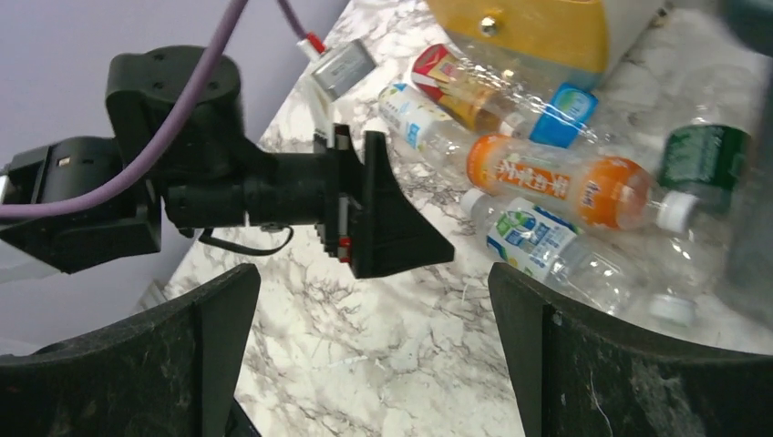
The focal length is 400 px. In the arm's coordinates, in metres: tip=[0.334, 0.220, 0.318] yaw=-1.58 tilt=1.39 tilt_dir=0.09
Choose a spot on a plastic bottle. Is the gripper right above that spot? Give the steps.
Plastic bottle: pixel (532, 109)
Spot straight below the gripper: (533, 364)
Error right in the picture ≈ 0.058 m
Error up in the picture ≈ 0.232 m
Picture right, in the arm's axes = (cos(yaw), sin(yaw)) = (cos(-1.58), sin(-1.58)) = (-0.009, -1.000)
Picture up, in the arm's axes = (-sin(yaw), cos(yaw)) = (1.000, -0.009)
Move = error right * picture right + error up * picture up = 0.058 * (-0.009, -1.000) + 0.232 * (1.000, -0.009) = (0.231, -0.060) m
New position = tip + move = (0.334, 0.220) + (0.231, -0.060) = (0.565, 0.160) m
Distance to move = sqrt(0.231^2 + (-0.060)^2) = 0.239 m
Lined up (within 0.02 m)? 0.239 >= 0.02, so no
